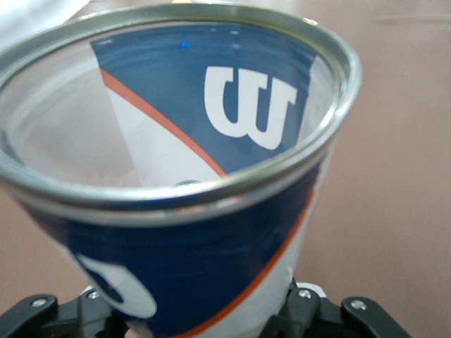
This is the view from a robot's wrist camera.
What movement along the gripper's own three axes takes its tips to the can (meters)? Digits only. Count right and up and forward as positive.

[-0.025, +0.087, +0.006]

